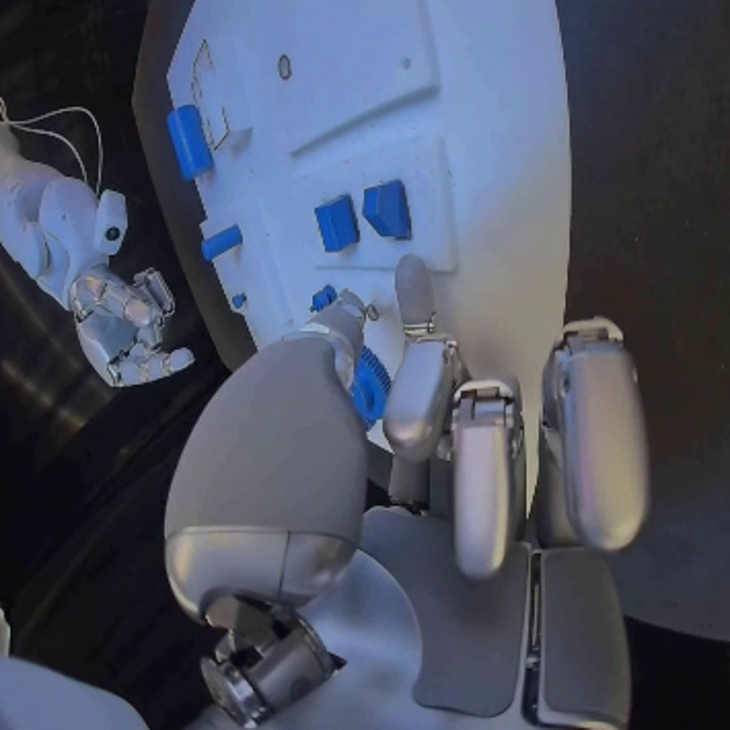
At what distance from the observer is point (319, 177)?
15.0 cm

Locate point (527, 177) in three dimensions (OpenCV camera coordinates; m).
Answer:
(0.063, -0.058, 0.086)

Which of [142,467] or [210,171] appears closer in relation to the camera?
[210,171]

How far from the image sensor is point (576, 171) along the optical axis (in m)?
0.074

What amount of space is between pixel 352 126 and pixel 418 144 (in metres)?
0.041

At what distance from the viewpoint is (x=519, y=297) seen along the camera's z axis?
4.44 inches

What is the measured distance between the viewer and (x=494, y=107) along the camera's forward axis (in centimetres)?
8.1

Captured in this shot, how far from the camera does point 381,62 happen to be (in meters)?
0.093

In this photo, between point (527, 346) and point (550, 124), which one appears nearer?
point (550, 124)

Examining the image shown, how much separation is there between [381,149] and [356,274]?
70 millimetres

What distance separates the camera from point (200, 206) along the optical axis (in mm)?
333

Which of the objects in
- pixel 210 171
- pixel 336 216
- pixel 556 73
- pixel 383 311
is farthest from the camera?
pixel 210 171

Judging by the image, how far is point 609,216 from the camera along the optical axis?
7.3cm

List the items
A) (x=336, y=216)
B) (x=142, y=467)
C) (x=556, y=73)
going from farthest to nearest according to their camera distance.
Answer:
(x=142, y=467) > (x=336, y=216) > (x=556, y=73)

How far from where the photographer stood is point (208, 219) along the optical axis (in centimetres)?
30.3

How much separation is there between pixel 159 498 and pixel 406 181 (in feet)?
3.342

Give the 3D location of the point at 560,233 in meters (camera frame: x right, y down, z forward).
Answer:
(0.077, -0.041, 0.088)

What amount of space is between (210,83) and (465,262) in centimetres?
22.3

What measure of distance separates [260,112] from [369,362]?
169mm

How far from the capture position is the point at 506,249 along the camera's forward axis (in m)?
0.106

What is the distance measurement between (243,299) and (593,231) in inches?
12.75

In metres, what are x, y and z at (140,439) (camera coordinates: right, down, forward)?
(-0.900, 0.244, 0.899)

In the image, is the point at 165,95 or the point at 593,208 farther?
the point at 165,95
